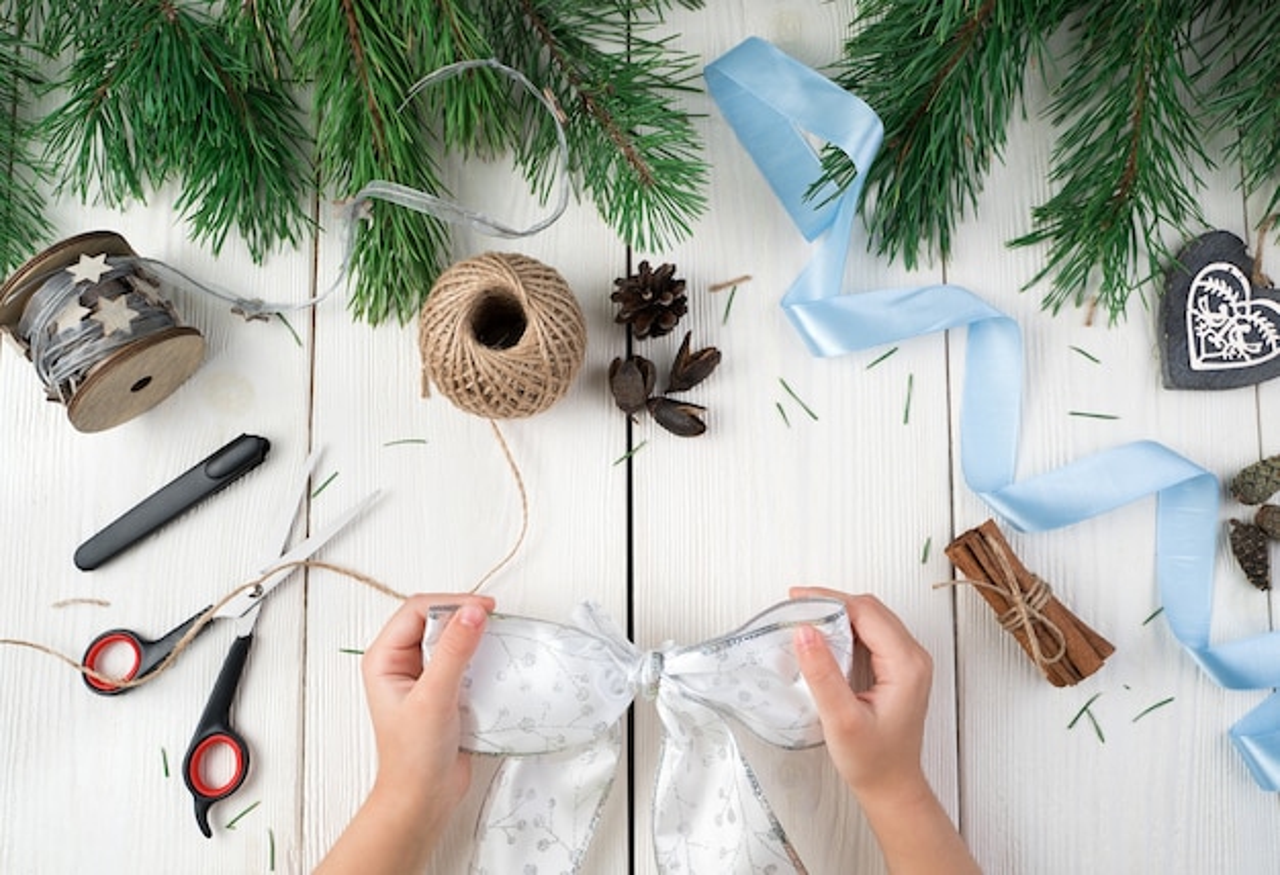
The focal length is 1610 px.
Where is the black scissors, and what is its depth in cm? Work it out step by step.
Position in the image: (232, 667)
Edges: (183, 773), (317, 454)
Size in pixels = √((317 - 183)² + (773 - 454)²) = 346 px
Actual size ≈ 15.4 cm
Distance from the camera = focal length × actual size / size in pixels = 1610 × 15.4 / 346 = 71.7 cm
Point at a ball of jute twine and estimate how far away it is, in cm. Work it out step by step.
Position in the image: (501, 336)
Edges: (420, 317), (583, 354)
Size in pixels = √((583 - 420)² + (354 - 317)²) = 167 px
Actual size ≈ 7.0 cm
Distance from the camera = focal length × actual size / size in pixels = 1610 × 7.0 / 167 = 67.5 cm
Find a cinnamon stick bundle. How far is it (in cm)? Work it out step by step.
Position in the image: (1029, 608)
Edges: (962, 536), (1090, 673)
Size in pixels = √((1090 - 962)² + (673 - 536)²) = 187 px
Actual size ≈ 8.3 cm
Distance from the camera = focal length × actual size / size in pixels = 1610 × 8.3 / 187 = 71.5 cm
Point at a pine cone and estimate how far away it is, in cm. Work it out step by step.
Position in the image: (651, 301)
Edges: (616, 321), (683, 281)
Size in pixels = √((683 - 616)² + (321 - 281)²) = 78 px
Actual size ≈ 3.5 cm
Distance from the camera = focal length × actual size / size in pixels = 1610 × 3.5 / 78 = 72.2 cm
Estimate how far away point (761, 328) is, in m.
0.738
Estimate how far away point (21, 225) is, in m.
0.729
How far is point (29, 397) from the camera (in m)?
0.741
